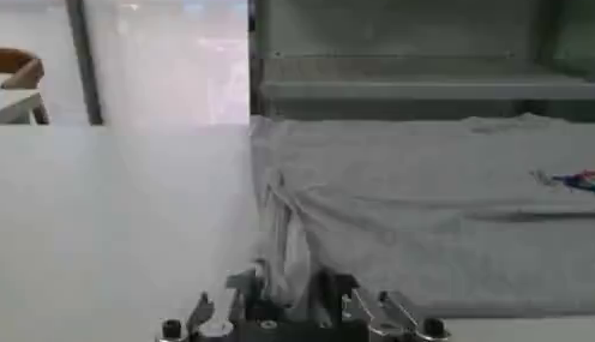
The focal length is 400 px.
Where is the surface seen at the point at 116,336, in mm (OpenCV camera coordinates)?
(-89, 81, 184)

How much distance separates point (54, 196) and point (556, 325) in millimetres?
353

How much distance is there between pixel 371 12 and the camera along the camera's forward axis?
1.317 meters

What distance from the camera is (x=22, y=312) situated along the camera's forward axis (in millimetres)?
194

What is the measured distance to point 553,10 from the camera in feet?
4.347

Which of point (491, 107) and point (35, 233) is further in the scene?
point (491, 107)

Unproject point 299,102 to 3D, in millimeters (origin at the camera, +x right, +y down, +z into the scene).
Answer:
(3, -234, 1377)

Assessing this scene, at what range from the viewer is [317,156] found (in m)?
0.397

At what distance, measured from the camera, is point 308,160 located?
15.36 inches

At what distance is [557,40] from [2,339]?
1.578 metres

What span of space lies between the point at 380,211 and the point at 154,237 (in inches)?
6.37

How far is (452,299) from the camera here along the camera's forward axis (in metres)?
0.216

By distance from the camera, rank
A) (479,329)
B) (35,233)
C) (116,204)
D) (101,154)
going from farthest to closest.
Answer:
1. (101,154)
2. (116,204)
3. (35,233)
4. (479,329)

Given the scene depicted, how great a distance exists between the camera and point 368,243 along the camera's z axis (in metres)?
0.256

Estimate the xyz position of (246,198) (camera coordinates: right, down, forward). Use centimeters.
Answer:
(-4.2, 2.2, 31.9)

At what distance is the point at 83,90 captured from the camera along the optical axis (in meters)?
1.570

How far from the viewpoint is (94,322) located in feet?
0.627

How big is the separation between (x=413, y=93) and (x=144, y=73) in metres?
1.064

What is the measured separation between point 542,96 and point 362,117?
534mm

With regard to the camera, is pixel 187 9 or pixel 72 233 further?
pixel 187 9

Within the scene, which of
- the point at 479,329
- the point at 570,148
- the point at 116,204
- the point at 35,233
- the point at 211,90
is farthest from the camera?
the point at 211,90

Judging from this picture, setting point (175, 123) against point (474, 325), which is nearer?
point (474, 325)

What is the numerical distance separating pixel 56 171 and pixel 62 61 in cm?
146.0
